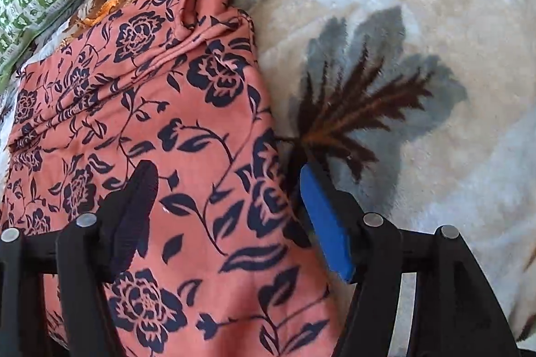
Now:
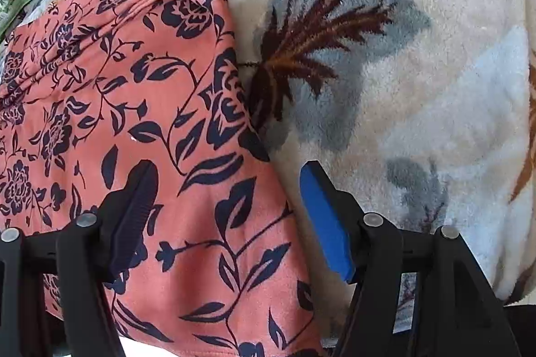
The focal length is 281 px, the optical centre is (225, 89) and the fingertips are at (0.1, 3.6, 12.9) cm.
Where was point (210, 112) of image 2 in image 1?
[250, 195]
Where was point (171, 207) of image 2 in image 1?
[211, 283]
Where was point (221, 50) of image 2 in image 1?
[260, 132]
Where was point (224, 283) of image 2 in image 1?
[264, 348]
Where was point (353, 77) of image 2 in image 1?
[392, 158]
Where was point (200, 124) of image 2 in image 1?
[239, 204]
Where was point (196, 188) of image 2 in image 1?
[239, 272]
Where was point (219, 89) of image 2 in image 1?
[259, 175]
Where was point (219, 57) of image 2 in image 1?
[258, 139]
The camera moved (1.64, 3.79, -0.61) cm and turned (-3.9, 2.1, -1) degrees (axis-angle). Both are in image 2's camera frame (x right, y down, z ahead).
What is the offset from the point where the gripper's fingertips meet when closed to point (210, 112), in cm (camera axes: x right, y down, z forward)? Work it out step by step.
Match in image 1: (250, 195)
Lens distortion: too large to triangulate
Depth ≈ 16.5 cm
Right of the camera = (x − centre x) × depth / focal length = (210 − 225) × 16.5 / 281 = -0.9 cm
Down from the camera = (y − centre y) × depth / focal length = (112 − 89) × 16.5 / 281 = 1.4 cm
From the fingertips = (right, down, depth) − fingertips = (-0.9, 1.4, 16.5) − (0.1, 3.6, 12.9) = (-1.0, -2.2, 3.6) cm
If I closed now, would that point be between the fingertips? no
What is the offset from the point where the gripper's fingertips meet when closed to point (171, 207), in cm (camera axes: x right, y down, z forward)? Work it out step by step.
Match in image 1: (211, 283)
Lens distortion: too large to triangulate
Depth ≈ 15.3 cm
Right of the camera ≈ -3.2 cm
Down from the camera ≈ 6.9 cm
From the fingertips = (right, down, depth) − fingertips = (-3.2, 6.9, 15.3) − (0.1, 3.6, 12.9) = (-3.3, 3.3, 2.4) cm
If I closed now, would that point be between the fingertips? no
